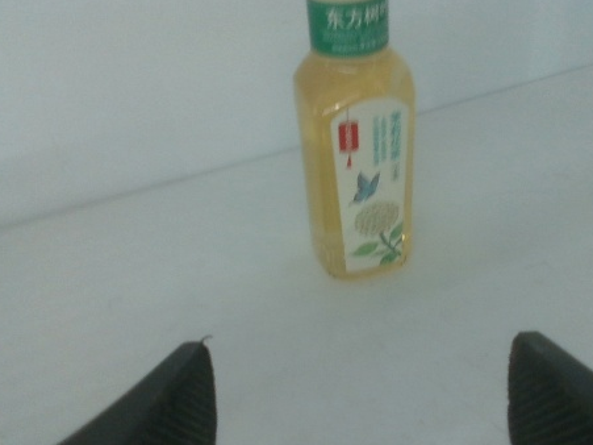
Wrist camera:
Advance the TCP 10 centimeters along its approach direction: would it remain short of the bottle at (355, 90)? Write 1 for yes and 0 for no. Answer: 1
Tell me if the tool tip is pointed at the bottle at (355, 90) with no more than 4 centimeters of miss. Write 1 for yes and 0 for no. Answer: 1
